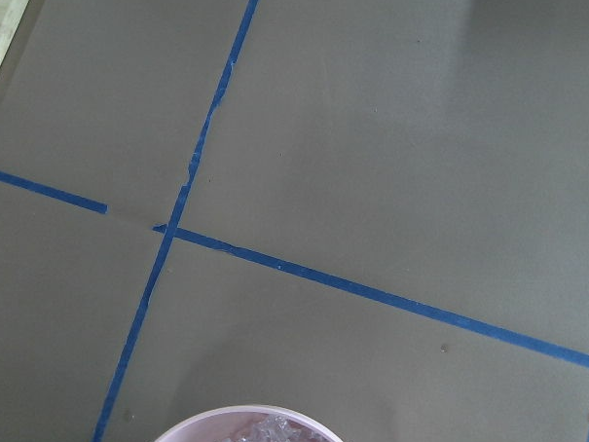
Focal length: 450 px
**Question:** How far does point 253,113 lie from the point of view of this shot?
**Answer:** 44.6cm

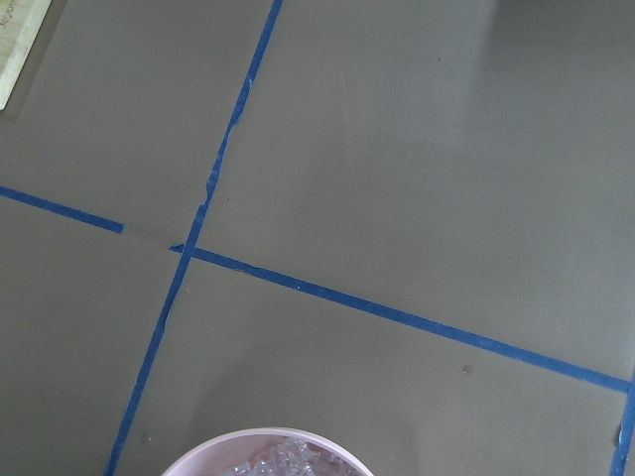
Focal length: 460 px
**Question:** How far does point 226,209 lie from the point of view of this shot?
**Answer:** 44.1cm

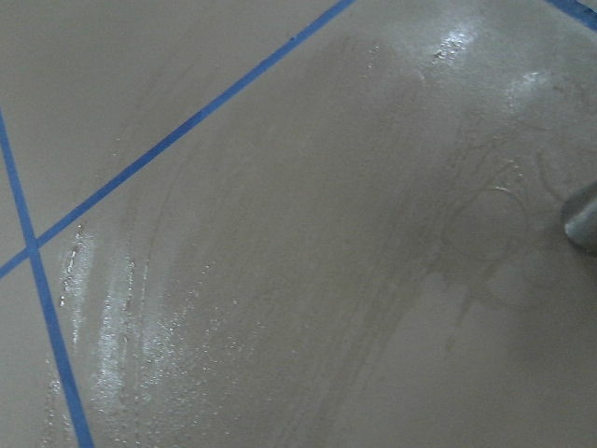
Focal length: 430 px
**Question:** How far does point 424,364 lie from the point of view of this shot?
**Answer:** 21.0cm

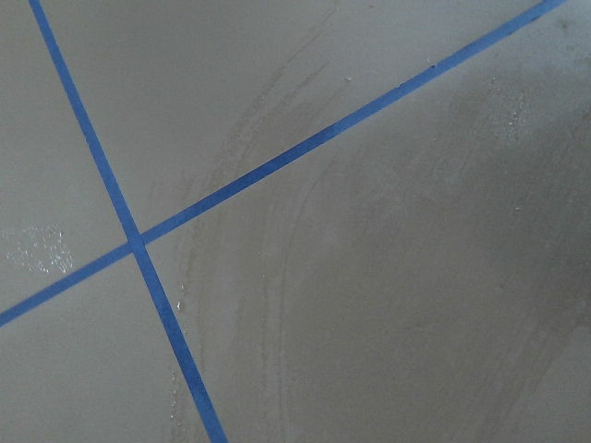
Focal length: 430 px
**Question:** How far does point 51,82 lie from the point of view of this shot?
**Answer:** 38.8cm

